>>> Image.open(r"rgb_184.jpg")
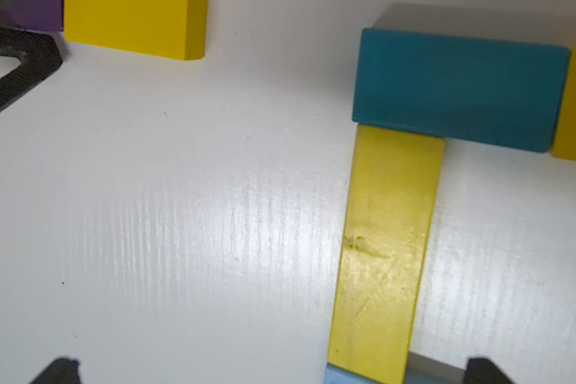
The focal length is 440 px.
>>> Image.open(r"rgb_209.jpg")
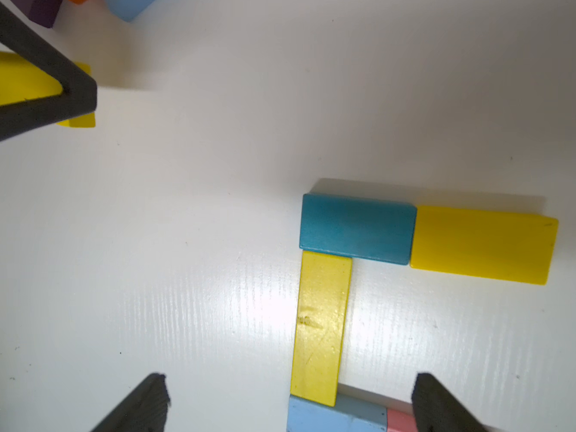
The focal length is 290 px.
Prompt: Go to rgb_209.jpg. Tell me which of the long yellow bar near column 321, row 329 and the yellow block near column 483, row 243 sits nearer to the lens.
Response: The yellow block.

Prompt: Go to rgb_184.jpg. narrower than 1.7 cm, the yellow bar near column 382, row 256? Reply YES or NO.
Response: NO.

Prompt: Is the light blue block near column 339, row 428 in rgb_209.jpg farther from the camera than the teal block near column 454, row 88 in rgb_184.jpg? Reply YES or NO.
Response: YES.

